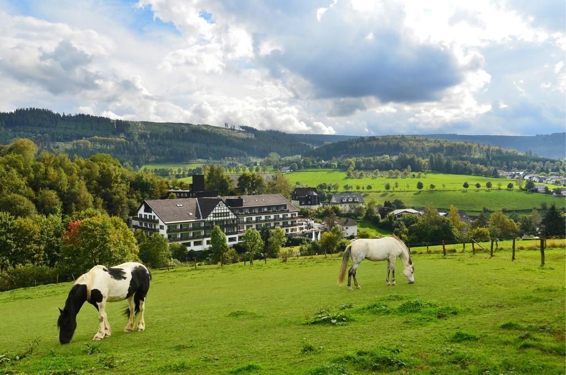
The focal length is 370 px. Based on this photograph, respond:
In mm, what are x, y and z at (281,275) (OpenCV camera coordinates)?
(-145, 6614, 27734)

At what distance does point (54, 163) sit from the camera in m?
77.9

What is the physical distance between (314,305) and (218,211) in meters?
65.2

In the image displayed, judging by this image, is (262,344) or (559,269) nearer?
(262,344)

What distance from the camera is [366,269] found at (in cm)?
2734

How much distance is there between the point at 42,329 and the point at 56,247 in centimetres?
3382

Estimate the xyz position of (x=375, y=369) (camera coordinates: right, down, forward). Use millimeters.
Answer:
(2097, 4149, 8422)

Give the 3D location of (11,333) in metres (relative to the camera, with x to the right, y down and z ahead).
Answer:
(-11.12, 6.00, 15.16)

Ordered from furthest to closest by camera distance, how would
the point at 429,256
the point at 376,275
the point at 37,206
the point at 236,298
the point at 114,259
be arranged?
1. the point at 37,206
2. the point at 114,259
3. the point at 429,256
4. the point at 376,275
5. the point at 236,298

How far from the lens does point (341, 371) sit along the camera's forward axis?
8305 millimetres

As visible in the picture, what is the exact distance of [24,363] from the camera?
34.4ft

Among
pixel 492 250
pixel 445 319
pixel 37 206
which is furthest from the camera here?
pixel 37 206

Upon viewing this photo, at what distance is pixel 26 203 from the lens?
62594 millimetres

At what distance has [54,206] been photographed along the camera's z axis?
6606cm

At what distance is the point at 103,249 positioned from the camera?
38375mm

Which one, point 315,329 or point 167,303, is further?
point 167,303

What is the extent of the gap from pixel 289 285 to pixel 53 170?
71.1 m

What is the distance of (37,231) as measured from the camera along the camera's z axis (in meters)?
43.0

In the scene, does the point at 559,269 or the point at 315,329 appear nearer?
the point at 315,329

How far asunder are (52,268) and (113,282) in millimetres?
32253

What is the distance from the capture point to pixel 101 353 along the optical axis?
1082 cm

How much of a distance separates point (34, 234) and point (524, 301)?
47.6 m

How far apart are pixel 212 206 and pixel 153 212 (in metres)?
11.9
